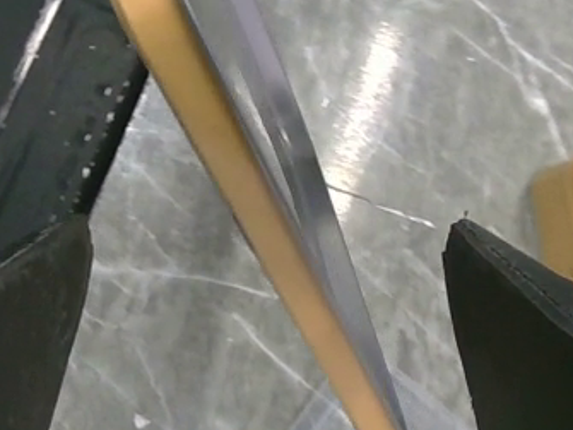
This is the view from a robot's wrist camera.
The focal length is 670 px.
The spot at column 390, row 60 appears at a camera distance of 18.3 inches.
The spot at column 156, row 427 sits 16.1 inches from the camera.
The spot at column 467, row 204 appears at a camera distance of 18.1 inches.
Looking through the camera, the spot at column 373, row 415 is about 7.9 inches away.
